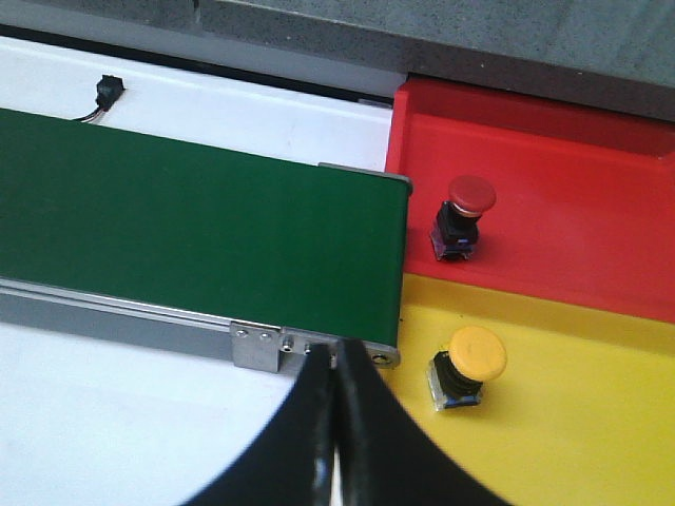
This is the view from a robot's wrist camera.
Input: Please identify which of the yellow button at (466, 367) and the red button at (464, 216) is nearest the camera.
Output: The yellow button is closer.
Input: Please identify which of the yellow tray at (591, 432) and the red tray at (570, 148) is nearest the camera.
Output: The yellow tray is closer.
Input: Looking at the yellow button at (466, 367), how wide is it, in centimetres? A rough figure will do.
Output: Around 4 centimetres, I'd say.
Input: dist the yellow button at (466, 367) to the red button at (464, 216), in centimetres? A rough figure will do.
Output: Estimated: 13 centimetres.
